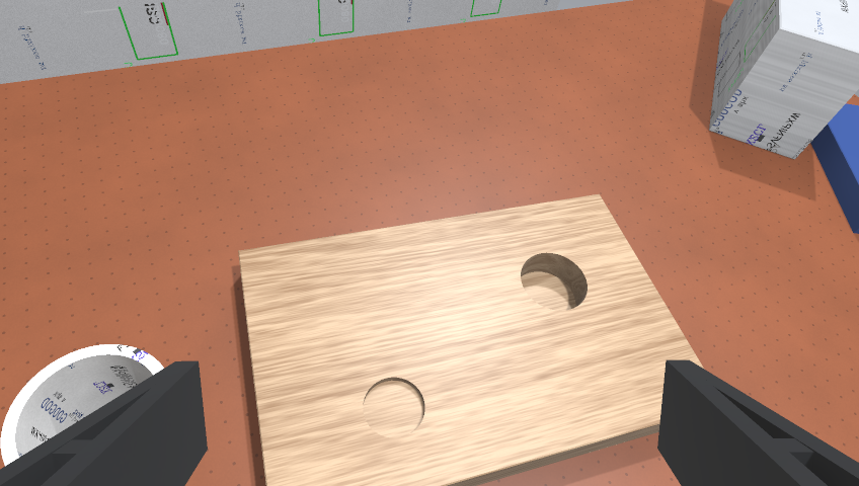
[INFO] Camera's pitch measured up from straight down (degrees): 37 degrees
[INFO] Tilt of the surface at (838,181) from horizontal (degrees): 90 degrees
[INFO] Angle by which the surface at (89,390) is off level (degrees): 89 degrees
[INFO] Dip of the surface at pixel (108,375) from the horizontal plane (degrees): 89 degrees
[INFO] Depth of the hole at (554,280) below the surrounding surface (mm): 19mm
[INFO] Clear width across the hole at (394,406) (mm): 27mm
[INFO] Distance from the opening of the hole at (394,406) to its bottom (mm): 4mm
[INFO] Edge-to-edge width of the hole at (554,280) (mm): 36mm
